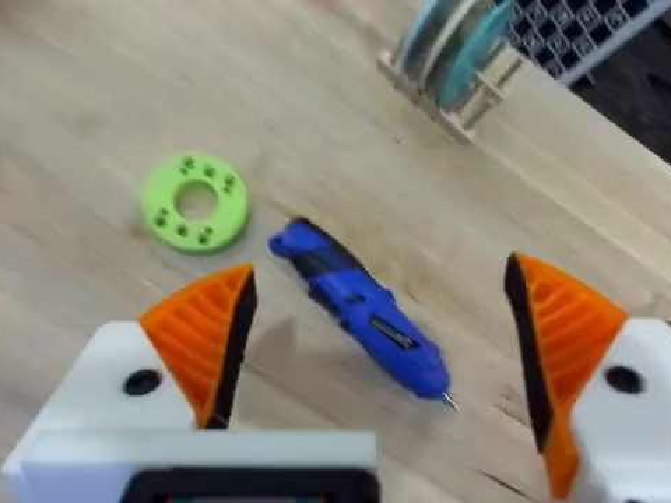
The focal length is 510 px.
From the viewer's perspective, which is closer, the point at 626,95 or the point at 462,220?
the point at 462,220

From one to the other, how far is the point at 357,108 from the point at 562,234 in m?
0.262

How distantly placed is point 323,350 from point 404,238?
5.37 inches

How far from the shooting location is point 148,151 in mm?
478

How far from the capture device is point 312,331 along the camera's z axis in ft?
1.568

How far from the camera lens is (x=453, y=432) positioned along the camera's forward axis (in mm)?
485

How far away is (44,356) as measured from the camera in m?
0.435

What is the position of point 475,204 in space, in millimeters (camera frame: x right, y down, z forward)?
(149, -50, 533)

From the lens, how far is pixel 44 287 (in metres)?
0.443

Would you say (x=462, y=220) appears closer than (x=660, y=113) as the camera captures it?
Yes

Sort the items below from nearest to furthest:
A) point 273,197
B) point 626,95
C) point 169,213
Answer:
point 169,213 < point 273,197 < point 626,95

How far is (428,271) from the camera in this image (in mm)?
510

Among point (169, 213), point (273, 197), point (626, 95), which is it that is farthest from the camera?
point (626, 95)

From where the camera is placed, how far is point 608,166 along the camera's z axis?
576mm

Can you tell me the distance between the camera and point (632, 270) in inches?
21.93

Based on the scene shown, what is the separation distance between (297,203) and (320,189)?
2.8 centimetres

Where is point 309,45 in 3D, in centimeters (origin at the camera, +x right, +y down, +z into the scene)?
(-2.6, -21.3, 52.6)

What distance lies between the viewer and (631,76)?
166.2cm

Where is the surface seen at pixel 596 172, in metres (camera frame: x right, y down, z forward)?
(0.301, -0.091, 0.571)

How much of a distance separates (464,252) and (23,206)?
0.405 m

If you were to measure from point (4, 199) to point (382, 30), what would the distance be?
394 mm

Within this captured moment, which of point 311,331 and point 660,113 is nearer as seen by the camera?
point 311,331

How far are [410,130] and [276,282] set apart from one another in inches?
8.38
